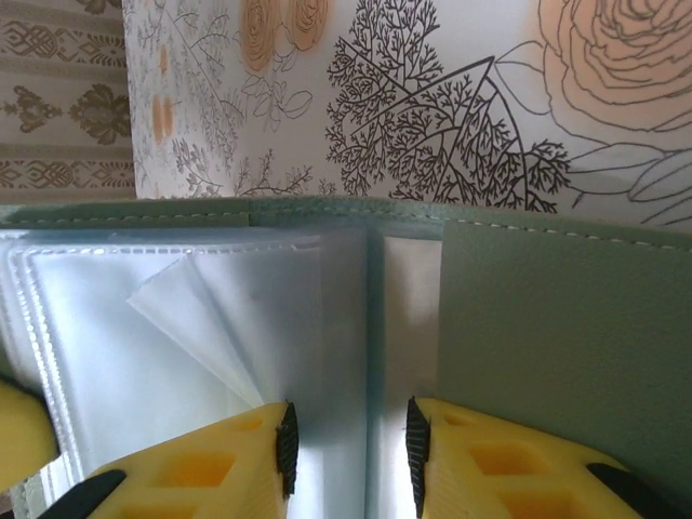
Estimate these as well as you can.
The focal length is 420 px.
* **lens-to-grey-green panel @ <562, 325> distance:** 6.4 cm
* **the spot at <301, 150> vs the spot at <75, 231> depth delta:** 7.4 cm
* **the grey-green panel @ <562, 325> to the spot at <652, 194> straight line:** 2.4 cm
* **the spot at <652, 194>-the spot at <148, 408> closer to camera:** The spot at <652, 194>
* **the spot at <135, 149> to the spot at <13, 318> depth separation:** 37.2 cm
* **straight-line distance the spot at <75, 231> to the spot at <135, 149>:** 43.0 cm
